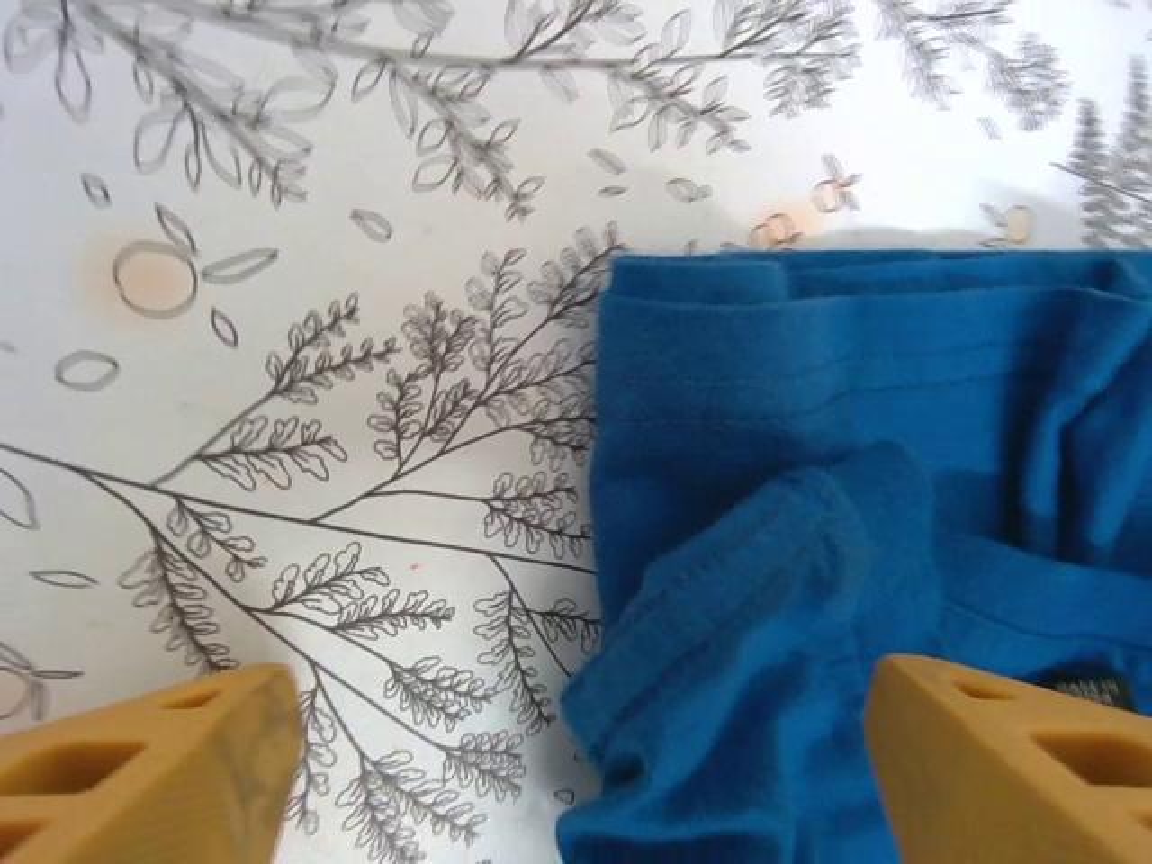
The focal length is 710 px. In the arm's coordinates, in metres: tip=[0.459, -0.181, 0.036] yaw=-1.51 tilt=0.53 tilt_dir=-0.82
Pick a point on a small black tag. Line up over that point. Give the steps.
Small black tag: at (1093, 684)
Going straight down, the gripper lands at: (522, 633)
Error right in the picture ~ 0.103 m
Error up in the picture ~ -0.018 m
Picture right, in the arm's axes = (cos(yaw), sin(yaw)) = (cos(-1.51), sin(-1.51)) = (0.061, -0.998)
Picture up, in the arm's axes = (-sin(yaw), cos(yaw)) = (0.998, 0.061)
Move = error right * picture right + error up * picture up = 0.103 * (0.061, -0.998) + (-0.018) * (0.998, 0.061) = (-0.012, -0.104) m
New position = tip + move = (0.459, -0.181) + (-0.012, -0.104) = (0.447, -0.285) m
Distance to move = sqrt((-0.012)**2 + (-0.104)**2) = 0.105 m
Lined up before the move (within 0.02 m)? 0.105 >= 0.02, so no
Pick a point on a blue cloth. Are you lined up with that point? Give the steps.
Blue cloth: at (870, 454)
Going straight down, the gripper lands at: (522, 633)
Error right in the picture ~ 0.054 m
Error up in the picture ~ 0.028 m
Picture right, in the arm's axes = (cos(yaw), sin(yaw)) = (cos(-1.51), sin(-1.51)) = (0.061, -0.998)
Picture up, in the arm's axes = (-sin(yaw), cos(yaw)) = (0.998, 0.061)
Move = error right * picture right + error up * picture up = 0.054 * (0.061, -0.998) + 0.028 * (0.998, 0.061) = (0.031, -0.052) m
New position = tip + move = (0.459, -0.181) + (0.031, -0.052) = (0.490, -0.233) m
Distance to move = sqrt(0.031**2 + (-0.052)**2) = 0.061 m
Lined up (within 0.02 m)? 0.061 >= 0.02, so no
